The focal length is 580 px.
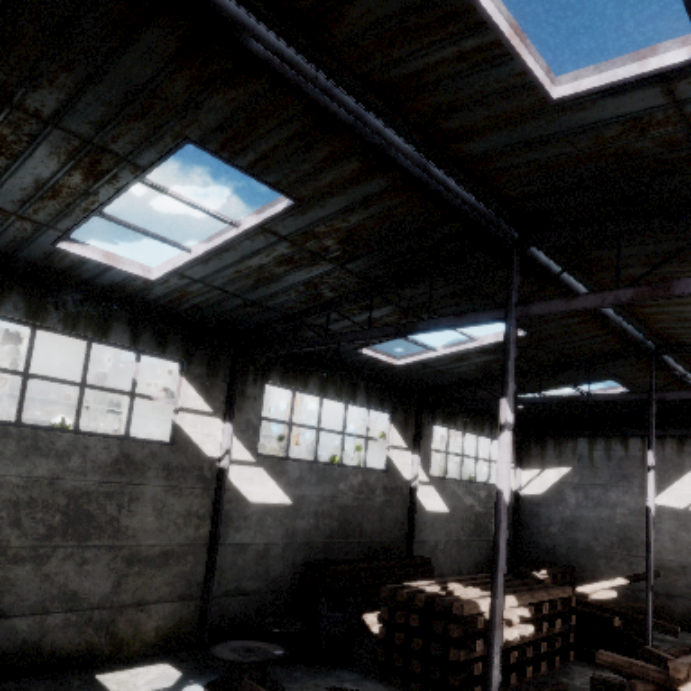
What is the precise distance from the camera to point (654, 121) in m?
6.54

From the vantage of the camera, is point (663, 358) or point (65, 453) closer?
point (65, 453)

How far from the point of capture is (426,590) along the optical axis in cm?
1263

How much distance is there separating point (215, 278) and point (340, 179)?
440 centimetres

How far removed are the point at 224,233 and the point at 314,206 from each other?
2007 mm

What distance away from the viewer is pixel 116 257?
11.8 meters

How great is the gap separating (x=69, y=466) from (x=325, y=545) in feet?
25.7

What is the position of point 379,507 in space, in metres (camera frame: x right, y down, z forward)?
(1.17, 5.49, 18.73)

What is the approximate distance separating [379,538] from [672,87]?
15655 millimetres

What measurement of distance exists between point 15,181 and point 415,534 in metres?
16.0

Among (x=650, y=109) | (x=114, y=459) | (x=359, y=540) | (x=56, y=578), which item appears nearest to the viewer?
(x=650, y=109)

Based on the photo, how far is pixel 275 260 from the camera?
1136cm

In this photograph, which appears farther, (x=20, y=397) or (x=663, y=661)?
(x=20, y=397)

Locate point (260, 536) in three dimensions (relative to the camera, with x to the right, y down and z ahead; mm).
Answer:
(-2266, 5220, 15213)

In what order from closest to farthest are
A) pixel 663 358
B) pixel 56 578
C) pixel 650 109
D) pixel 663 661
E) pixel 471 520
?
pixel 650 109
pixel 663 661
pixel 56 578
pixel 663 358
pixel 471 520

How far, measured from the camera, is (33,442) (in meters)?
11.7

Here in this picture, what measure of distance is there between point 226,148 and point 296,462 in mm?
10153

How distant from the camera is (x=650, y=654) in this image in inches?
384

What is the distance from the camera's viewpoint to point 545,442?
2510cm

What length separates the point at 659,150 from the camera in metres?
7.03

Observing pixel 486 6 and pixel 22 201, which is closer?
pixel 486 6

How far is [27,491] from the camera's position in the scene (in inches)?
451

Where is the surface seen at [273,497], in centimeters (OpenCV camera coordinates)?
(-197, 425, 1567)
